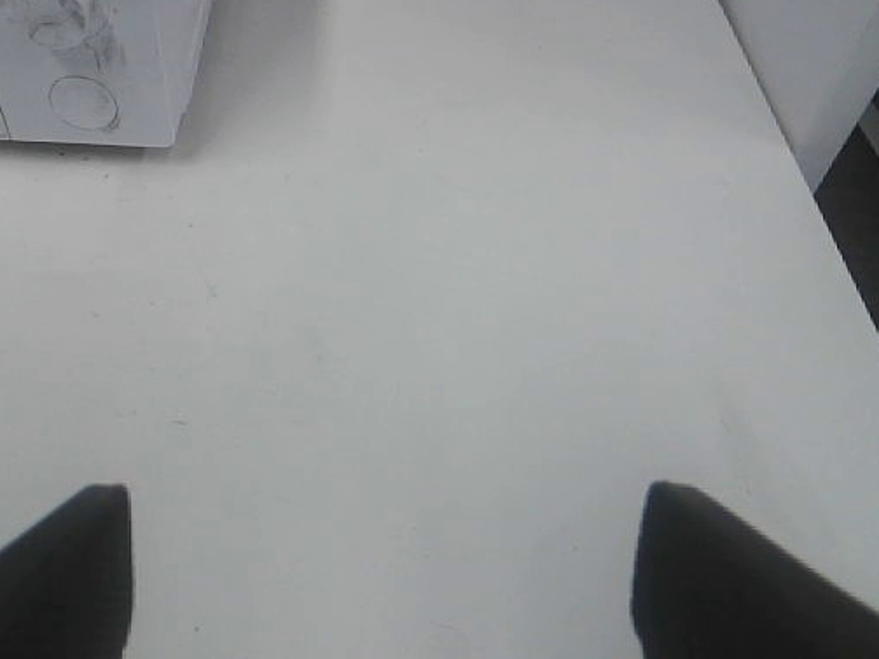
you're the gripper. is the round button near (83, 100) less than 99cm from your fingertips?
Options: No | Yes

Yes

